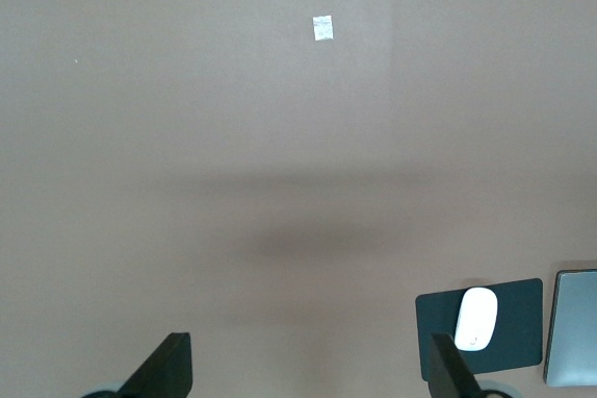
Width of the mouse located at (476, 318) please. Report lengths in inches. Digits only.
2.3
